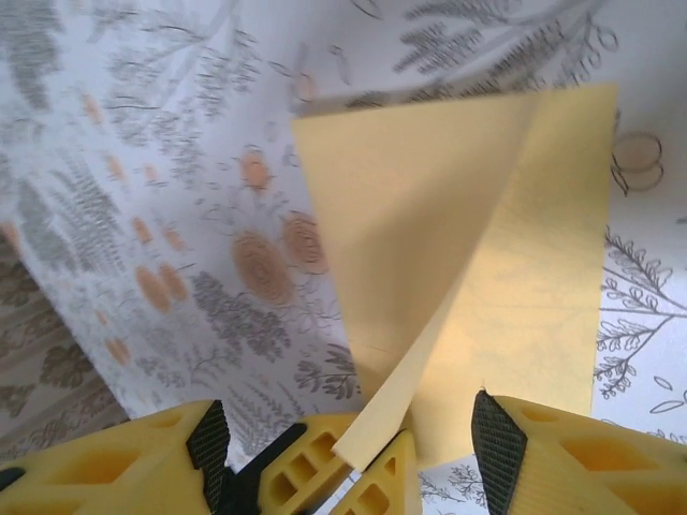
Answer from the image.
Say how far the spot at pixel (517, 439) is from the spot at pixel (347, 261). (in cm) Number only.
11
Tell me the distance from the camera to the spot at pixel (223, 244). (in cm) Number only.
22
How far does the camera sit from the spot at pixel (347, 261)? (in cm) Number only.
17
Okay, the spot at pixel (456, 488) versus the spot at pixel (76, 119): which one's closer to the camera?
spot at pixel (456, 488)
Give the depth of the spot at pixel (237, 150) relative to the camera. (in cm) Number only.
18
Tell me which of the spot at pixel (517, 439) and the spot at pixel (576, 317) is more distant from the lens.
spot at pixel (576, 317)
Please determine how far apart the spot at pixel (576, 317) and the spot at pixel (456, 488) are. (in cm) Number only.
12
